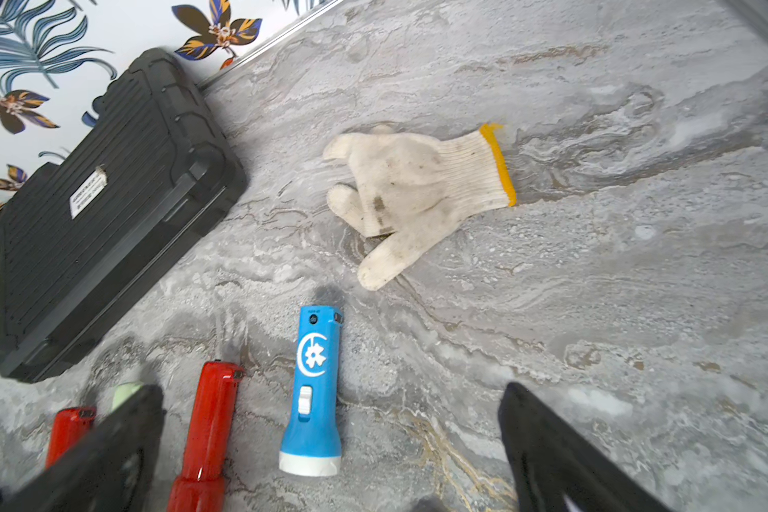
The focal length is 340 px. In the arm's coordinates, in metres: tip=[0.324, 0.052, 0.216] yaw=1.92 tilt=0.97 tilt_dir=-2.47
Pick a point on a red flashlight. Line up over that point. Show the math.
Red flashlight: at (201, 485)
Where the gripper would land: (448, 389)
Offset right in the image ≈ -0.210 m
Offset up in the image ≈ -0.072 m
Image right, in the arm's axes = (cos(yaw), sin(yaw)) = (cos(1.92), sin(1.92)) = (-0.342, 0.940)
Image up, in the arm's axes = (-sin(yaw), cos(yaw)) = (-0.940, -0.342)
Move = offset right × image right + offset up × image up = -0.210 × (-0.342, 0.940) + (-0.072) × (-0.940, -0.342) = (0.140, -0.173) m
Goal = tip + move = (0.324, 0.052) + (0.140, -0.173) = (0.464, -0.121) m
Length of the move = √(0.140² + (-0.173)²) = 0.223 m
Lined up to begin with (within 0.02 m)? 0.223 ≥ 0.02, so no
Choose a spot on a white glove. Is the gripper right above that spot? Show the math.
White glove: at (429, 182)
Where the gripper would land: (448, 389)
Offset right in the image ≈ 0.007 m, after correcting for the viewing angle (in raw pixels, the point is left of the landing spot)
Offset up in the image ≈ 0.157 m
Image right, in the arm's axes = (cos(yaw), sin(yaw)) = (cos(1.92), sin(1.92)) = (-0.342, 0.940)
Image up, in the arm's axes = (-sin(yaw), cos(yaw)) = (-0.940, -0.342)
Move = offset right × image right + offset up × image up = 0.007 × (-0.342, 0.940) + 0.157 × (-0.940, -0.342) = (-0.150, -0.047) m
Goal = tip + move = (0.324, 0.052) + (-0.150, -0.047) = (0.174, 0.005) m
Length of the move = √((-0.150)² + (-0.047)²) = 0.157 m
Lined up (within 0.02 m)? 0.157 ≥ 0.02, so no
